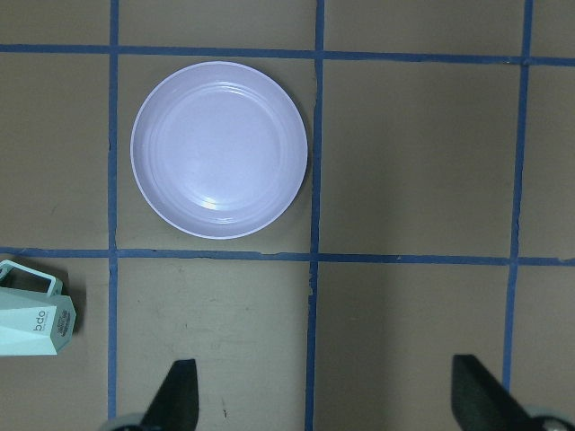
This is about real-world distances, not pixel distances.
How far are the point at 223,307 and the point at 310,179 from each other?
7.42 inches

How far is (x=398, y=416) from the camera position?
515 mm

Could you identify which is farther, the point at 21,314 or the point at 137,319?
the point at 137,319

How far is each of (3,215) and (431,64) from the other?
545mm

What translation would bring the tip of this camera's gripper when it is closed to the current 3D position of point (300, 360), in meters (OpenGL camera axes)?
(0.001, -0.119, -0.351)

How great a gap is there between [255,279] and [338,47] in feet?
0.97

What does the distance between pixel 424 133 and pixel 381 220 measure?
0.12m

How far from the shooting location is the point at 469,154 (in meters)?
0.50

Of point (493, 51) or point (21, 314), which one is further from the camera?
point (493, 51)

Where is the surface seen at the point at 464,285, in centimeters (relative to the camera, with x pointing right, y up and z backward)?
(21.3, -8.3, -50.8)

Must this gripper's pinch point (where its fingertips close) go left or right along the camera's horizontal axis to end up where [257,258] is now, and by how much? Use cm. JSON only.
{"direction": "left", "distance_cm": 5.2}

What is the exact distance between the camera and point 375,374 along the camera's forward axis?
20.20 inches

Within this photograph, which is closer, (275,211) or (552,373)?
(275,211)

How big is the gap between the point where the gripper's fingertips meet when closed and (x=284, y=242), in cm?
34.5

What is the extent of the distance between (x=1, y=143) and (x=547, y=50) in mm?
662

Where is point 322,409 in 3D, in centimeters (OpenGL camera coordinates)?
(4.0, -23.8, -51.5)

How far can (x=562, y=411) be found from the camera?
0.52 meters

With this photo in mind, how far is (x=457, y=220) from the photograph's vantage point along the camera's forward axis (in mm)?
504

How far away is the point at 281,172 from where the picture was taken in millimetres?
490

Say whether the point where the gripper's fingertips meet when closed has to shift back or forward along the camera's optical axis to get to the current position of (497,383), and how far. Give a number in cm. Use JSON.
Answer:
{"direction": "back", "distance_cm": 3.6}

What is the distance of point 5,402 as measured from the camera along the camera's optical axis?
512 mm

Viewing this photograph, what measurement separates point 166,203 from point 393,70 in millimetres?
311

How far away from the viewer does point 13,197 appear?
500 mm

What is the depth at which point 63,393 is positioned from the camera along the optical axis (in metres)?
0.51

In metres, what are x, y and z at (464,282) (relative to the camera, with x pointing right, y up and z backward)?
(0.212, -0.080, -0.508)
